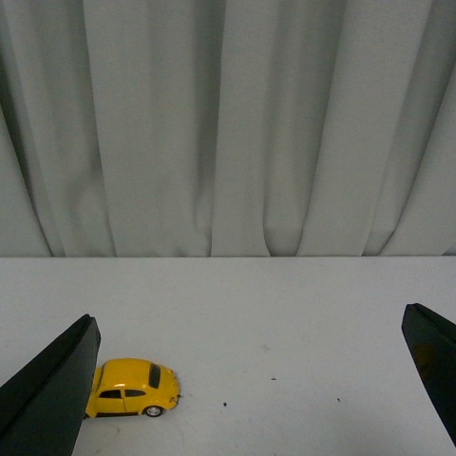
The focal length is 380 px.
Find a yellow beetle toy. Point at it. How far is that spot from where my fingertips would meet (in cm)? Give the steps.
Where the fingertips would meet: pixel (233, 317), depth ~ 10.0 cm
Yellow beetle toy: pixel (132, 386), depth ~ 33.7 cm
Ahead = object depth - fingertip depth = 33.7 - 10.0 = 23.7 cm
Right of the fingertips ~ -7.1 cm
Down from the fingertips ~ 11.5 cm
Straight-line distance = sqrt(ahead**2 + right**2 + down**2) = sqrt(23.7**2 + (-7.1)**2 + 11.5**2) = 27.3 cm
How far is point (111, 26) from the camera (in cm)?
38.0
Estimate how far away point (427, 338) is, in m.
0.086
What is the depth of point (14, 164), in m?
0.485
